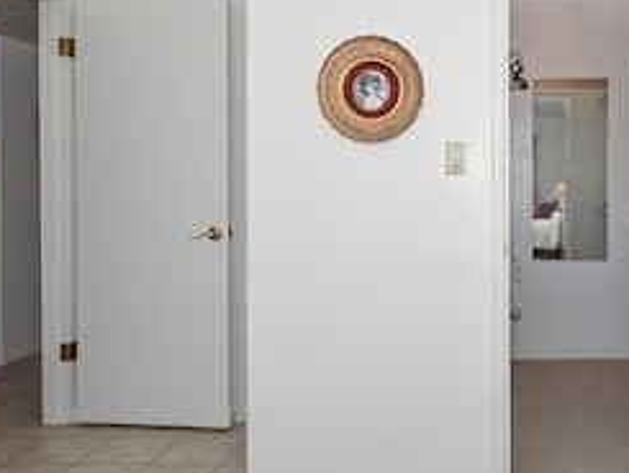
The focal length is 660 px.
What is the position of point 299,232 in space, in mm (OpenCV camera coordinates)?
(-24, -18, 2415)

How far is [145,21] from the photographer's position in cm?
341

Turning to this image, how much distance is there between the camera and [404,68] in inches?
87.9

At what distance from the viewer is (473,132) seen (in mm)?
2213

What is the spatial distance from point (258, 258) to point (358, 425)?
681 millimetres

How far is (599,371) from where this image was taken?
3841mm

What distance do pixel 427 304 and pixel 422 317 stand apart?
0.16 ft

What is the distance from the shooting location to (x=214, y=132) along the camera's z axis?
3340mm

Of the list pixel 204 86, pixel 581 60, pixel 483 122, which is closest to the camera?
pixel 483 122

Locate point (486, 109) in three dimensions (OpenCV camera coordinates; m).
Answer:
(0.60, -0.44, 2.19)

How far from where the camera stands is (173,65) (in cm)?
338

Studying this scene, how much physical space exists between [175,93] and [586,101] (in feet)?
8.28

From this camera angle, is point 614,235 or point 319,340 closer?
point 319,340

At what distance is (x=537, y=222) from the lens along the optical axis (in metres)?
4.22

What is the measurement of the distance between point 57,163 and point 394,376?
2.10 meters

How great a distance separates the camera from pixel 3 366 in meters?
5.08

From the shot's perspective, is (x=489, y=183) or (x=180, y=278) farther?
(x=180, y=278)

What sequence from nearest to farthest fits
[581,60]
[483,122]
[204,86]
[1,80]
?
[483,122]
[204,86]
[581,60]
[1,80]

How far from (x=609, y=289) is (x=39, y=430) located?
3238mm

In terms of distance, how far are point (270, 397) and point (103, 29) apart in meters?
2.03

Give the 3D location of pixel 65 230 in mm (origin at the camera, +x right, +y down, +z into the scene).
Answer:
(-1114, -47, 3632)

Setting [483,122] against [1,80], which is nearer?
[483,122]

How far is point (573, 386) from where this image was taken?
3.60 meters
